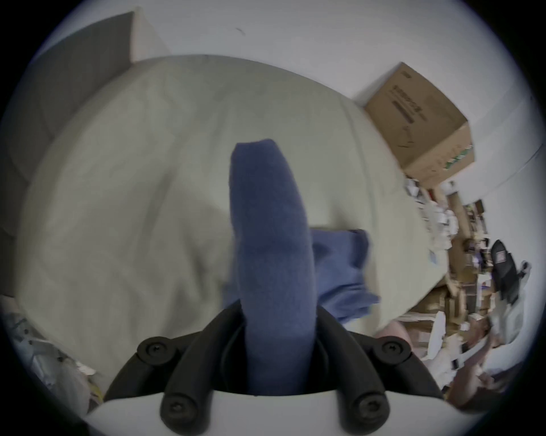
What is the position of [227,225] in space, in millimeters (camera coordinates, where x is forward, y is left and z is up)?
(237, 68, -10)

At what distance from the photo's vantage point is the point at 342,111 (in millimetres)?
631

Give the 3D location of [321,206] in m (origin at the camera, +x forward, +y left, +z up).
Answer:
(0.320, -0.098, 0.026)

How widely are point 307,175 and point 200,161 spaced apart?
0.22m

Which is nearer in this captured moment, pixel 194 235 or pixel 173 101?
pixel 194 235

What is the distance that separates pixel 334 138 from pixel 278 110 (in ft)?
0.67

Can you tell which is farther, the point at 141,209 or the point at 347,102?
the point at 347,102

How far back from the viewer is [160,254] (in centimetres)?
18.4

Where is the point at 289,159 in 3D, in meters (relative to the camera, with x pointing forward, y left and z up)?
(0.338, -0.035, 0.131)

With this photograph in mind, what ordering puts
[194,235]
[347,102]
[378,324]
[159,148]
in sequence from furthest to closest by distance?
[347,102] → [378,324] → [159,148] → [194,235]

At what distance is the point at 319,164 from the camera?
37.3 centimetres

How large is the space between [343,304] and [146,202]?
1.234ft

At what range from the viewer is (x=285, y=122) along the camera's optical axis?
39.6cm

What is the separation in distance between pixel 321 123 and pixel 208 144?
1.288 ft

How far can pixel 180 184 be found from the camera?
0.756 ft

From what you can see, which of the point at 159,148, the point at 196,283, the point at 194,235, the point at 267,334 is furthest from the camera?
the point at 159,148

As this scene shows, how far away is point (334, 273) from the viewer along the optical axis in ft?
0.87

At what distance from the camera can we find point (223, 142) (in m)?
0.29

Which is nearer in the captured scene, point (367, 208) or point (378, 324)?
point (378, 324)

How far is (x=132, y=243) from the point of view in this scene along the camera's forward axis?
0.17 metres

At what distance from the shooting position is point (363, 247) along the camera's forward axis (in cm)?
30.8

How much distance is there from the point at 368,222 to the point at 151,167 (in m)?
0.49

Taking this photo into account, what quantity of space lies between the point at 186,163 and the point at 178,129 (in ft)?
0.34
